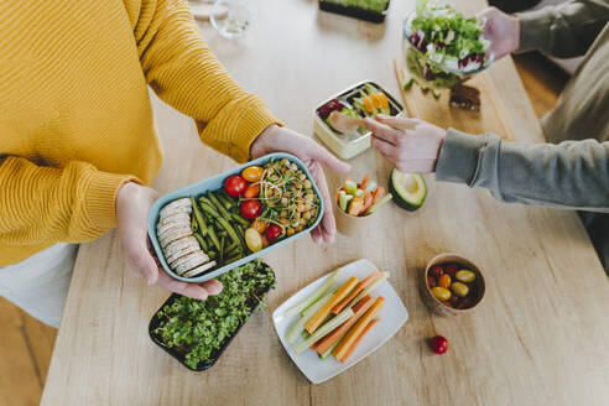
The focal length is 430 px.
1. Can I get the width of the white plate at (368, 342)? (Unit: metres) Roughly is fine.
0.13m.
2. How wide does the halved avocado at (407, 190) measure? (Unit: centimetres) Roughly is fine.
6cm.
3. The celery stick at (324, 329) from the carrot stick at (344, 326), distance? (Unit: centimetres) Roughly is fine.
3cm.
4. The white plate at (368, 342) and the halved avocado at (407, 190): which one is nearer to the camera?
The white plate.
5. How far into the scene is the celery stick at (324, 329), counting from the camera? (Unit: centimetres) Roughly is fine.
58cm.
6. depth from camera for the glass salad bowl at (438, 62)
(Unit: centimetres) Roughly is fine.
75cm.
